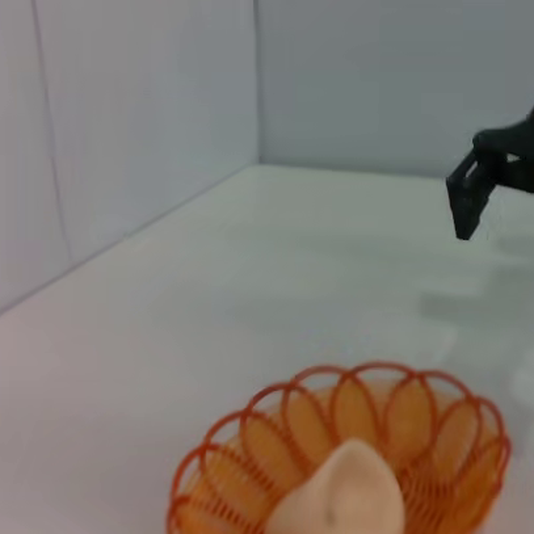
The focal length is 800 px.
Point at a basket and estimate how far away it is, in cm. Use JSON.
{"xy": [438, 434], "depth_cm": 41.1}
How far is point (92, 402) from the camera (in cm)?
50.8
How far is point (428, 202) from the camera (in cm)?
89.1
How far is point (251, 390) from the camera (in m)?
0.523
